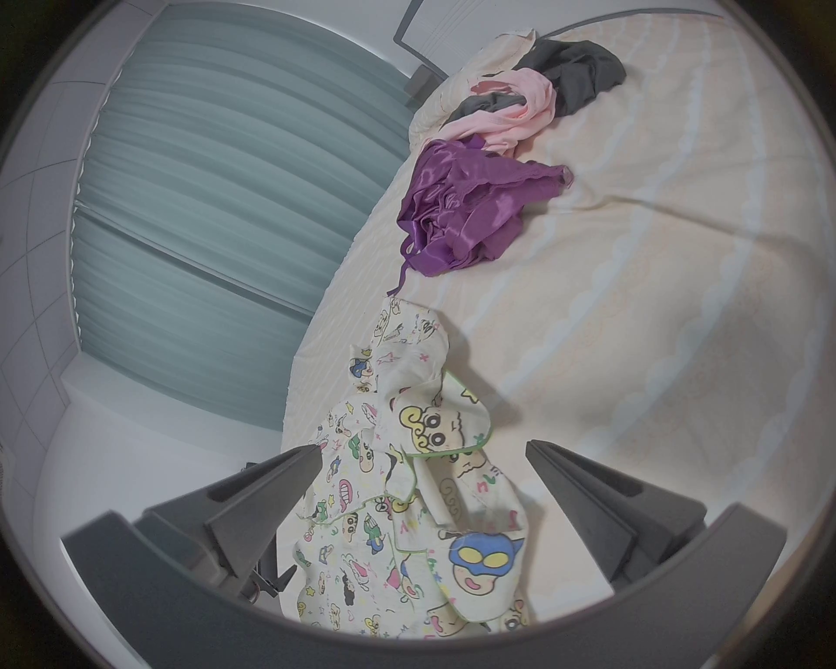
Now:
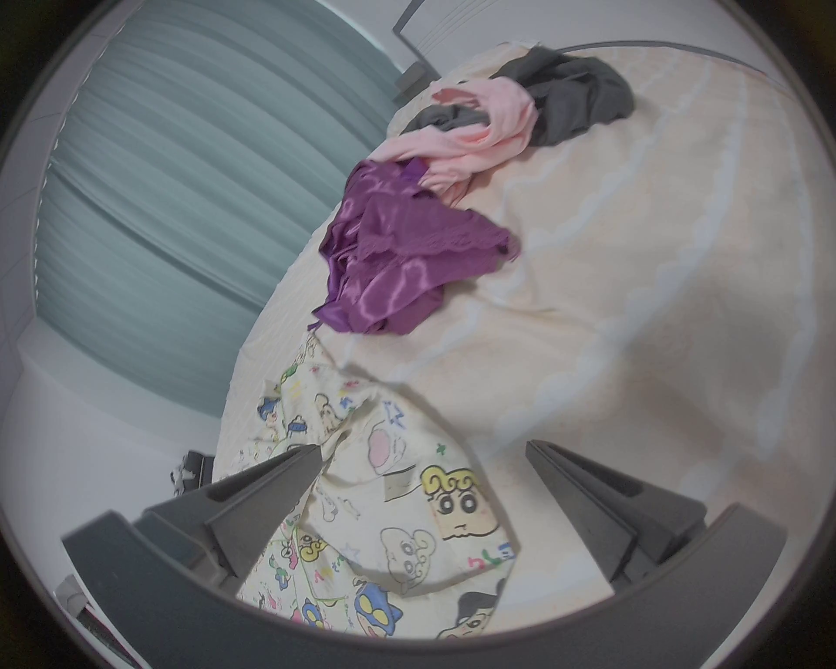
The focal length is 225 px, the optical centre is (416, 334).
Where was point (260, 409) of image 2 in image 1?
[352, 369]
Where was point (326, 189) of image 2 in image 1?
[356, 195]
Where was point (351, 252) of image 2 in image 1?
[433, 212]
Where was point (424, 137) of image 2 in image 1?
[478, 118]
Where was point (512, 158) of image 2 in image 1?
[545, 127]
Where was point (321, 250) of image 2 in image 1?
[400, 219]
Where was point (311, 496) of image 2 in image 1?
[426, 418]
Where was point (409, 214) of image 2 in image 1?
[489, 166]
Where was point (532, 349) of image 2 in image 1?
[601, 229]
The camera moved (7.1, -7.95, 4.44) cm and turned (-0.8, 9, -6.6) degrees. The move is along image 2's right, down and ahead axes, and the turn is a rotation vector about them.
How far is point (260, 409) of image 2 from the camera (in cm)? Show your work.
In image 1: (352, 369)
Lens distortion: too large to triangulate
Estimated depth ≈ 29.0 cm
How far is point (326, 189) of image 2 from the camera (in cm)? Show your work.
In image 1: (356, 195)
Lens distortion: too large to triangulate
Estimated depth ≈ 112.0 cm
